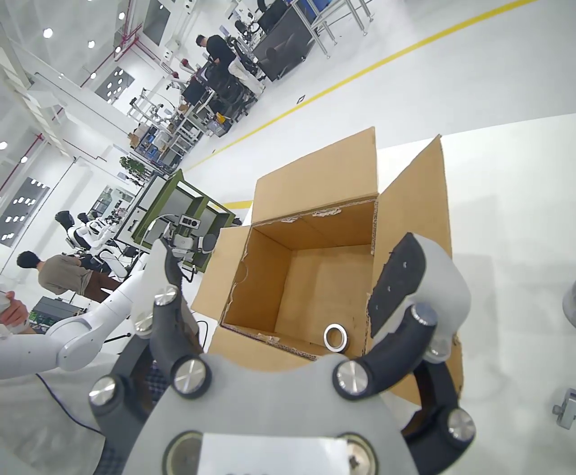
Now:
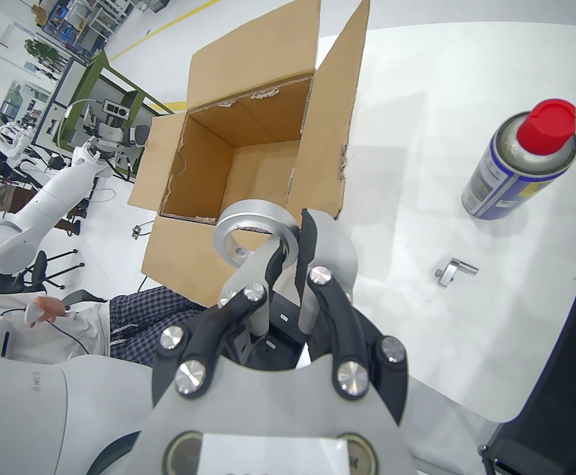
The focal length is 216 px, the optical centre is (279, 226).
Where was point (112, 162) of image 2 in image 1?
[180, 264]
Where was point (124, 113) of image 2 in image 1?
[195, 224]
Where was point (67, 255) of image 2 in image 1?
[121, 338]
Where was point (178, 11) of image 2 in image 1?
[237, 134]
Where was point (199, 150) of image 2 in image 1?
[260, 258]
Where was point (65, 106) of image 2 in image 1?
[146, 210]
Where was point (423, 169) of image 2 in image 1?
[509, 277]
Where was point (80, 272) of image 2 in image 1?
hidden
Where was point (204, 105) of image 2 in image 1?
[267, 220]
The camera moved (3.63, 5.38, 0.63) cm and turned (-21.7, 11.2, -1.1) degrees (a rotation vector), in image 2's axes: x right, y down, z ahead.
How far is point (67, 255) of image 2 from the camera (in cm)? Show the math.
Match in image 1: (121, 338)
Lens distortion: too large to triangulate
Estimated depth ≈ 266.1 cm
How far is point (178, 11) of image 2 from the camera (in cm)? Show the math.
Match in image 1: (237, 134)
Lens distortion: too large to triangulate
Estimated depth ≈ 274.4 cm
